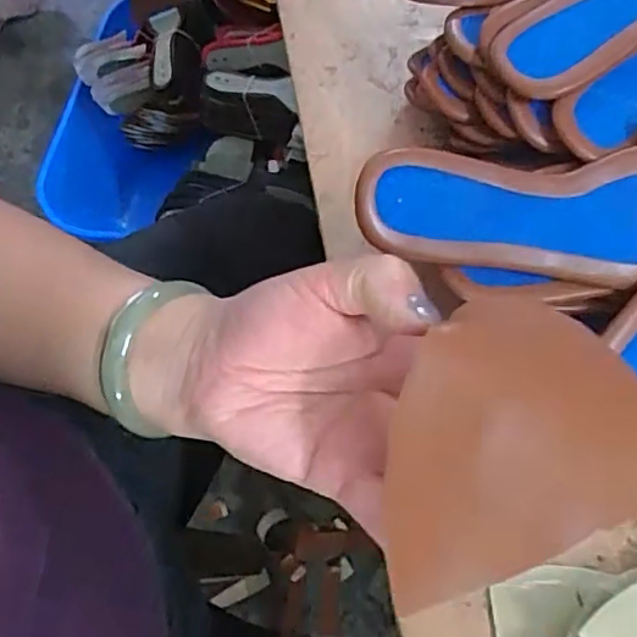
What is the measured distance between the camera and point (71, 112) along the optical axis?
48.70 inches

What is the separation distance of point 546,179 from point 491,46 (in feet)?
0.274

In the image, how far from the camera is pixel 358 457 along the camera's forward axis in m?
0.261

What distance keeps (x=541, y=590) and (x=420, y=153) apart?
204mm

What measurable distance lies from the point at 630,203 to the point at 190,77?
1.004 meters

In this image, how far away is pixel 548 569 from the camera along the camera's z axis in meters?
0.327

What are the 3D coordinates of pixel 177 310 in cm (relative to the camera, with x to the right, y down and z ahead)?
(-6.2, -0.6, 30.2)

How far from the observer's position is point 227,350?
0.275 meters

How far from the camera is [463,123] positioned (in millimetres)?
375

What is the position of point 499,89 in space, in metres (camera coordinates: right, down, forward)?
(0.098, -0.126, 0.355)

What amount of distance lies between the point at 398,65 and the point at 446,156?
0.174 meters

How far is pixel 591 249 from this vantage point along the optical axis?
1.100 ft

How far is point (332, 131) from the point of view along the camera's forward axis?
43.6cm

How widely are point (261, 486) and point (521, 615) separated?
29.24 inches

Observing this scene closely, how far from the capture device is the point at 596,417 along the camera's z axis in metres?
0.234

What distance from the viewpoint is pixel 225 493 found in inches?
40.72

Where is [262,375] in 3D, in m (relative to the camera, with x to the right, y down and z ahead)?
(-0.021, 0.020, 0.270)
